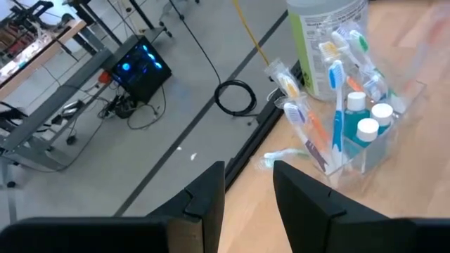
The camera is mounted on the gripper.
How far are the gripper fingertips from the toothbrush near (336, 73)?
A. 804 mm
B. 189 mm
C. 390 mm
D. 92 mm

B

